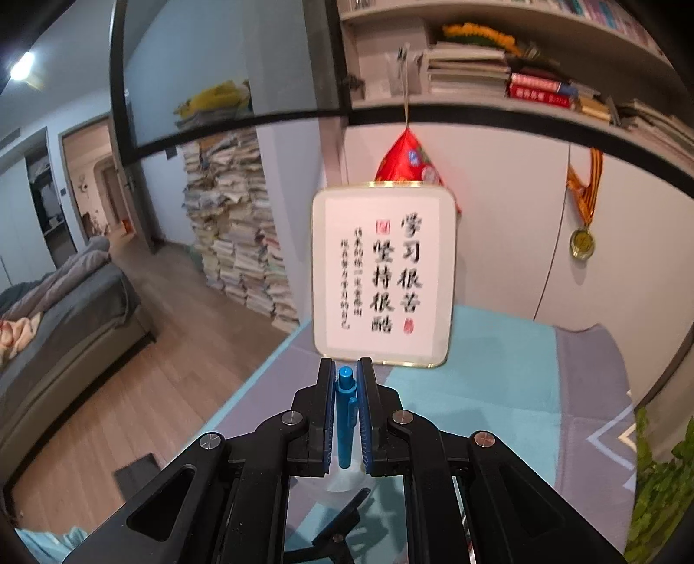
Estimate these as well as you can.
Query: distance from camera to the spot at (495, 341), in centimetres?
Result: 36.6 cm
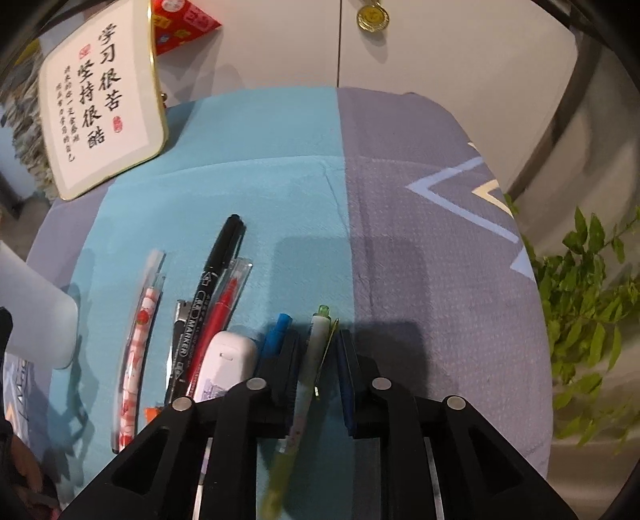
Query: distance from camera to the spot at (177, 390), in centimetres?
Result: 10.0 cm
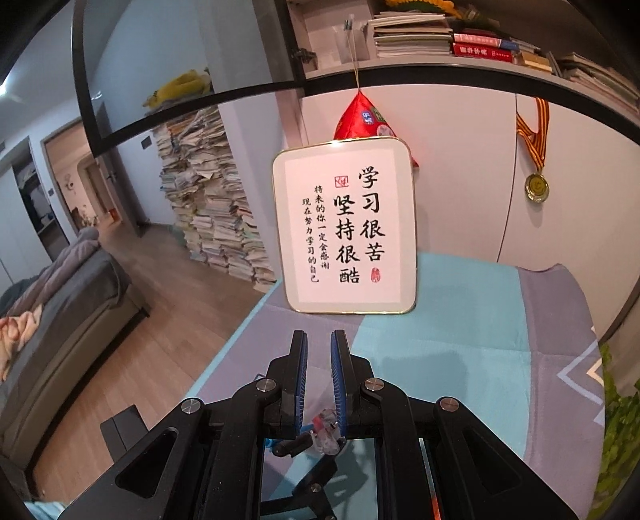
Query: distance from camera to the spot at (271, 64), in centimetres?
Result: 42.4 cm
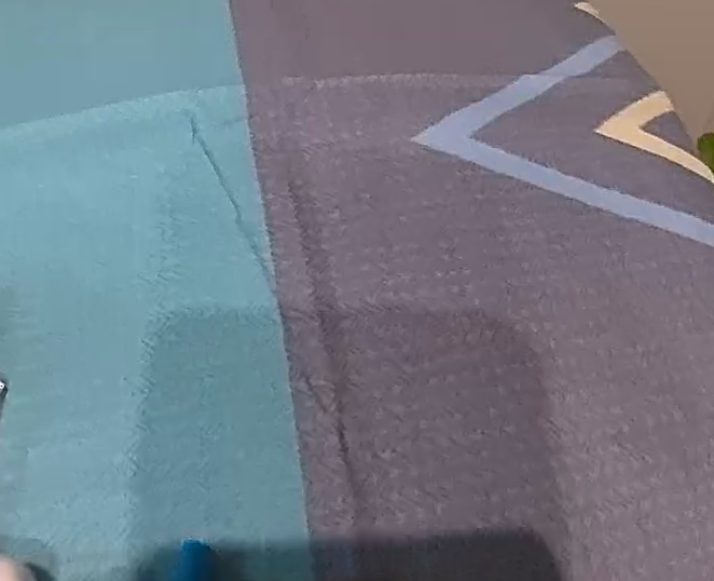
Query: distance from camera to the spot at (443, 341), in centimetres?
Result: 16.0 cm
